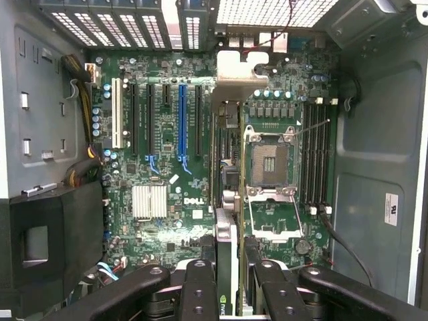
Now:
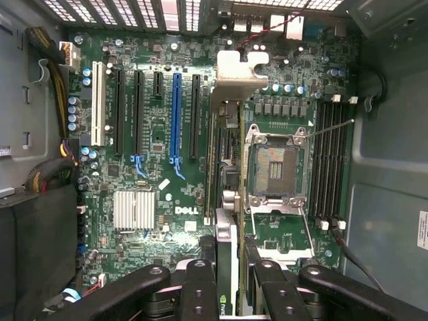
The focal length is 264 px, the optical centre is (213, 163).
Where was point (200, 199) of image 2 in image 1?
[205, 191]
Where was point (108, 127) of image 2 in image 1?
[125, 132]
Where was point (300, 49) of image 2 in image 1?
[286, 59]
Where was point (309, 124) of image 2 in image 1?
[298, 123]
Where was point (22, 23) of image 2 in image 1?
[59, 53]
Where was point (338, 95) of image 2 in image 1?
[321, 98]
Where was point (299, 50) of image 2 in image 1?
[286, 60]
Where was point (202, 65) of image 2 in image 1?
[203, 77]
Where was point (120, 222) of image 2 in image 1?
[137, 212]
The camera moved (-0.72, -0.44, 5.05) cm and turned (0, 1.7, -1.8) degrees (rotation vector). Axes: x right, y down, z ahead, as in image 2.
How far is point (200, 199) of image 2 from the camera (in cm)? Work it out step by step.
Same point in image 1: (205, 191)
Lens distortion: small
Without the rotation = (205, 191) rotated by (0, -1.7, 1.8) degrees = (196, 191)
Shift in y = 191 - 199 = -8 px, too small to triangulate
Depth by eye ~ 29.9 cm
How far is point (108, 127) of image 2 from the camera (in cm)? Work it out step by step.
Same point in image 1: (125, 132)
Lens distortion: small
Without the rotation = (125, 132) rotated by (0, -1.7, 1.8) degrees = (117, 129)
Shift in x = 117 - 108 = 9 px, too small to triangulate
Depth by eye ~ 27.4 cm
